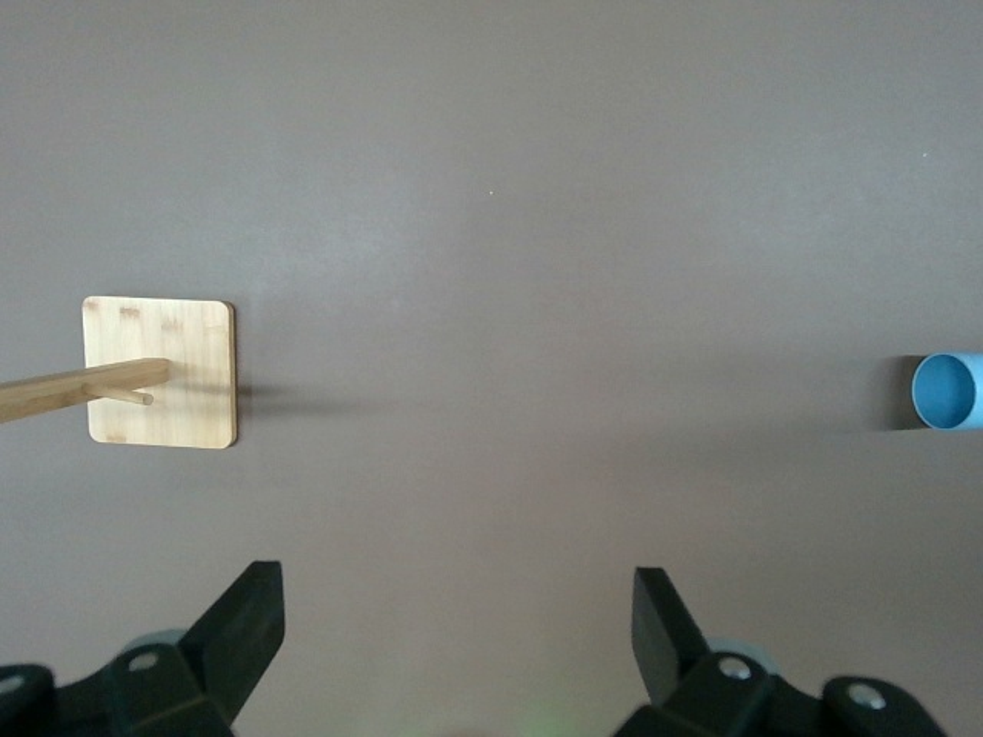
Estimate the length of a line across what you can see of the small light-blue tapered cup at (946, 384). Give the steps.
Real span ≈ 7.4 cm
Opposite edges: (946, 353), (946, 429)
Span in pixels = 429 - 353 = 76 px
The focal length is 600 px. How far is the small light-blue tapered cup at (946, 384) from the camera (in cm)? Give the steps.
Distance from the camera = focal length * real span / span in pixels = 600 * 7.4 / 76 = 58.4 cm
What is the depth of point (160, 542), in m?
0.672
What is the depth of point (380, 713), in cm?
68.9
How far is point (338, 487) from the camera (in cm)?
65.5
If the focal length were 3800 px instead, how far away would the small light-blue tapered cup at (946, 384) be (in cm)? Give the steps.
Distance from the camera = focal length * real span / span in pixels = 3800 * 7.4 / 76 = 370.0 cm
